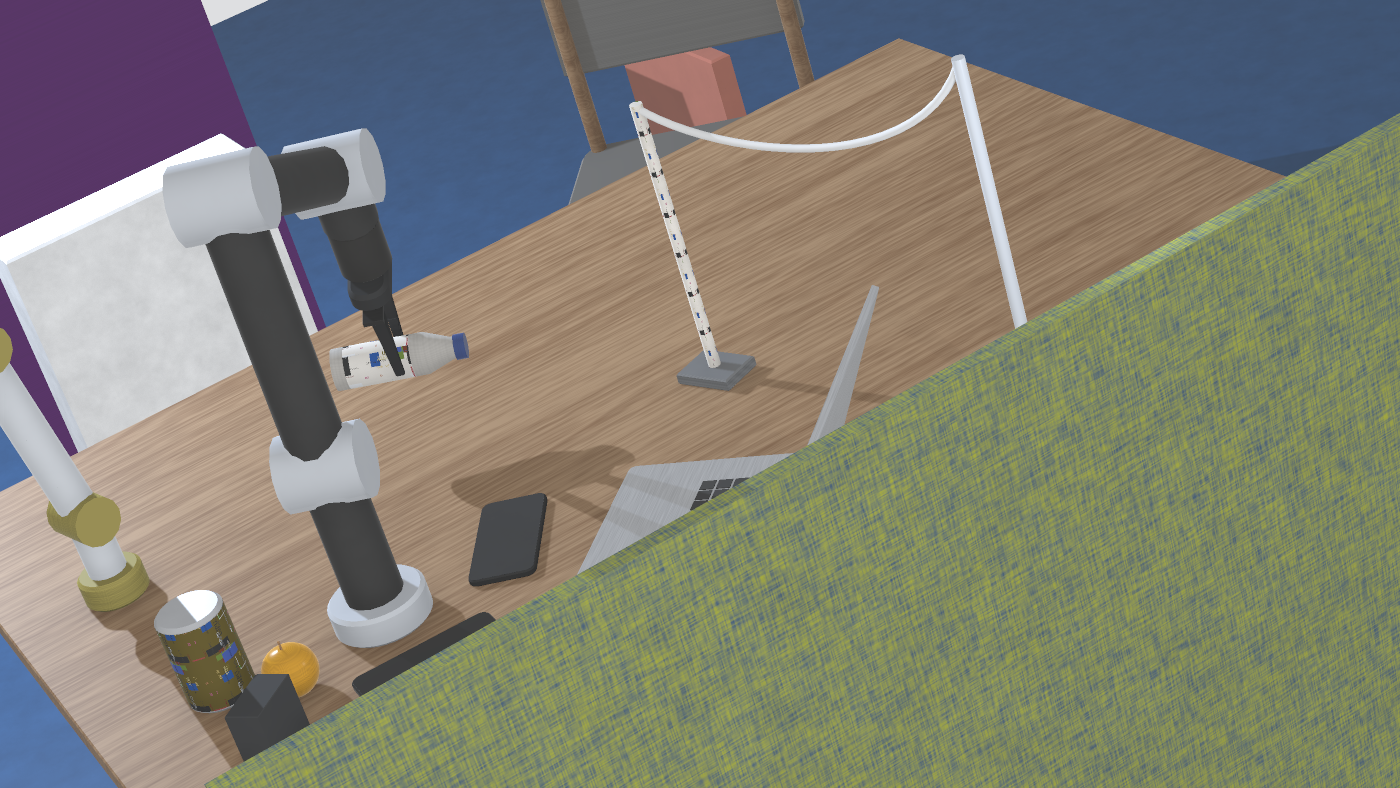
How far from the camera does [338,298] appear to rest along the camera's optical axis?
549.6cm

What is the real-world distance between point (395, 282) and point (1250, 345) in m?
3.244

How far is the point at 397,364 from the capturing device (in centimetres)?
307.0

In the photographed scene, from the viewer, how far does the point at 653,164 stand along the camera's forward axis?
2.970 metres

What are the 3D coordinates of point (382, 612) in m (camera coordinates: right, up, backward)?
(-0.331, -0.228, -2.792)

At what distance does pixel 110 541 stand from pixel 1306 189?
1382 mm

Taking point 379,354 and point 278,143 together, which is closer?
point 379,354

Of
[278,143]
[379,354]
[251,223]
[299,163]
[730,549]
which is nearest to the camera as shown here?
[730,549]

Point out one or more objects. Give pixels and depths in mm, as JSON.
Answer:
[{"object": "box", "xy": [265, 714], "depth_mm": 2633}, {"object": "bottle", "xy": [411, 354], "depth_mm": 3083}]

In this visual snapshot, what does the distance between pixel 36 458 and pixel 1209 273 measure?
129.9 cm

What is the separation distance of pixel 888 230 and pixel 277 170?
2.980 feet

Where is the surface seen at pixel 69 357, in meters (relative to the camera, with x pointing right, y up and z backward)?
(-0.915, 0.053, -3.892)

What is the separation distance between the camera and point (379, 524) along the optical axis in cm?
279.0

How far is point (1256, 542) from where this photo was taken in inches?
99.91

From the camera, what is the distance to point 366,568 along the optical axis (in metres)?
2.780

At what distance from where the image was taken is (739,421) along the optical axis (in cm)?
300.7

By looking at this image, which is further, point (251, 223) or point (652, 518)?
point (652, 518)

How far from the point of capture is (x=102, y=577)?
118.39 inches
